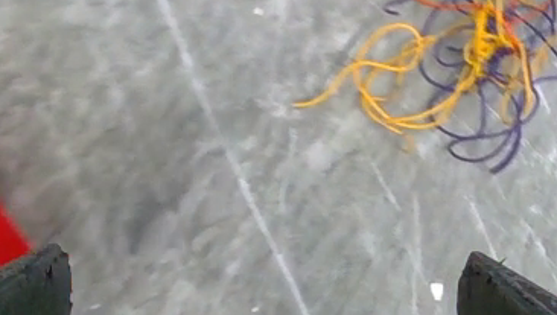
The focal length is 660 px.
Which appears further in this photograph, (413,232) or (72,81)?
(413,232)

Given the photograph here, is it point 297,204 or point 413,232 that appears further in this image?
point 413,232

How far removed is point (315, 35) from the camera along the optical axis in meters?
0.368

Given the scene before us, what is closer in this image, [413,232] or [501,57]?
[413,232]

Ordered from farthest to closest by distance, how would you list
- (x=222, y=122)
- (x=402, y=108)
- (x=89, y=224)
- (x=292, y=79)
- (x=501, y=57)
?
(x=501, y=57) > (x=402, y=108) > (x=292, y=79) > (x=222, y=122) > (x=89, y=224)

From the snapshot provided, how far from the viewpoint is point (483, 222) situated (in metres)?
0.385

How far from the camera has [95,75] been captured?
315 mm

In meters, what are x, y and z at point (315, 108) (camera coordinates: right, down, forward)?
(0.020, -0.026, 0.357)

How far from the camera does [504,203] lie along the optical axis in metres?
0.395

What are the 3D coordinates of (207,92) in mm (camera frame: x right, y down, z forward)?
(-36, -33, 335)

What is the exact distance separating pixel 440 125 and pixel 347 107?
0.063 meters

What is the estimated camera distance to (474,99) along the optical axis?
403mm

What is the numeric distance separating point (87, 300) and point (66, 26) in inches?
5.05

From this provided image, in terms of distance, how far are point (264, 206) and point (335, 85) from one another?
82 millimetres

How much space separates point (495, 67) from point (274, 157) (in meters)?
0.167

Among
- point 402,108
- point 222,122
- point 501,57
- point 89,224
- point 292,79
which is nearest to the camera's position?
point 89,224

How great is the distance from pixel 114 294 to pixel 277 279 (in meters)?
0.080

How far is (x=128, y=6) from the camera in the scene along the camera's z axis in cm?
32.9

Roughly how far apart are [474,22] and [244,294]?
0.752 feet

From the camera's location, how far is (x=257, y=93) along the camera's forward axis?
1.136 ft

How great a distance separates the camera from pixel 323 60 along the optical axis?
1.203 ft

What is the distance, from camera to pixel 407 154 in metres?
0.375

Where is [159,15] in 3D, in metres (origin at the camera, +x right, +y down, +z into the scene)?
(-0.060, -0.071, 0.334)
